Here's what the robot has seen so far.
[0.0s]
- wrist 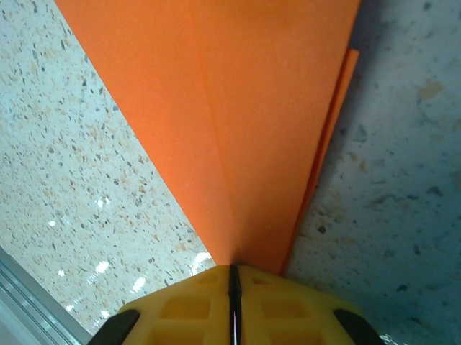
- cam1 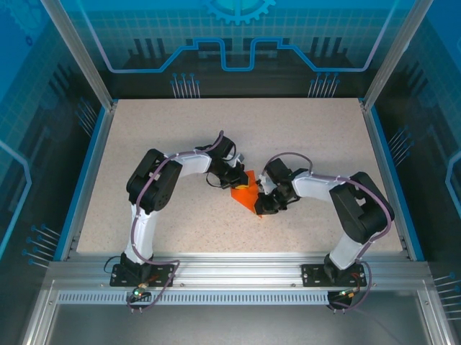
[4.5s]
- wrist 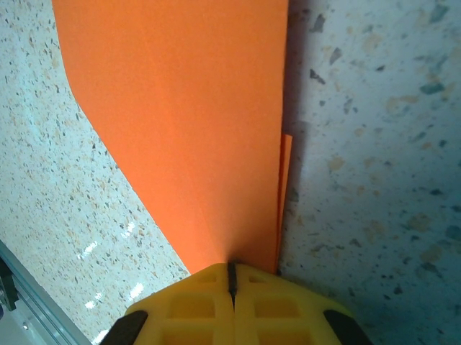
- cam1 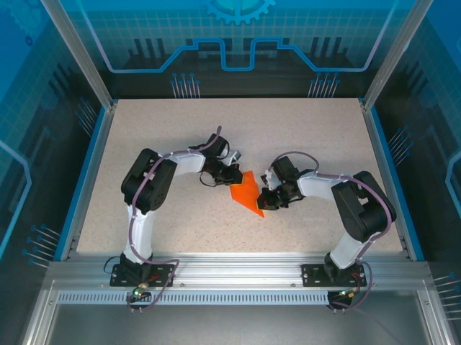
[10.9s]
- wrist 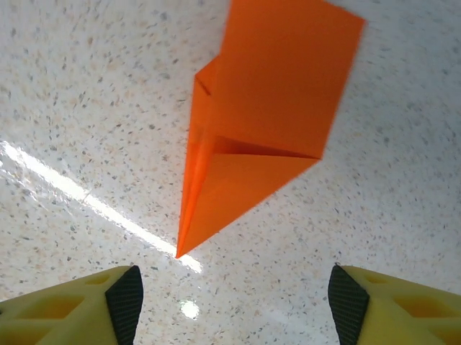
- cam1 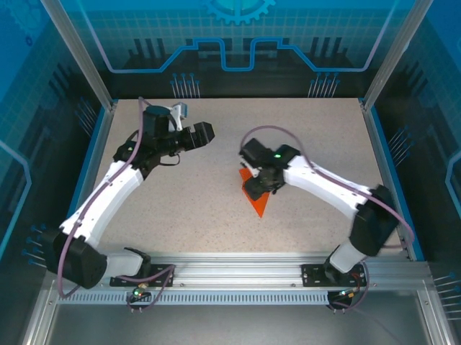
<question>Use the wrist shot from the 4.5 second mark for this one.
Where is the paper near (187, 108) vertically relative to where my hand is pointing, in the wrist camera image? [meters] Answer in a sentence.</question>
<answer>Measured in the wrist cam image, the paper near (187, 108)'s vertical distance from the end effector's aim line is 0.054 meters up.</answer>
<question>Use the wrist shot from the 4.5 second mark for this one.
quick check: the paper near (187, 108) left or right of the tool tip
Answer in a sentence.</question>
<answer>To bring the tool in line with the paper near (187, 108), nudge it left.</answer>
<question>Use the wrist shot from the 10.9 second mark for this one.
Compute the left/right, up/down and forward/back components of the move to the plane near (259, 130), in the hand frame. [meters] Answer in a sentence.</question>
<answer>In gripper coordinates, the offset from the fingertips to the plane near (259, 130) is 0.017 meters to the right, 0.013 meters up and 0.125 meters forward.</answer>
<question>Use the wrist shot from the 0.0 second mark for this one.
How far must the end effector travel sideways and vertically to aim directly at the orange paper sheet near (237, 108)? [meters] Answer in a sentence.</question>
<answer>The sideways and vertical offset from the gripper's axis to the orange paper sheet near (237, 108) is 0.000 meters to the right and 0.057 meters up.</answer>
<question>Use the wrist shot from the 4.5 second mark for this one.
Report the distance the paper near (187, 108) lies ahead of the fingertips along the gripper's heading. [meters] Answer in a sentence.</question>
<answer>The fingertips would draw level with the paper near (187, 108) after a forward move of 0.011 meters.</answer>
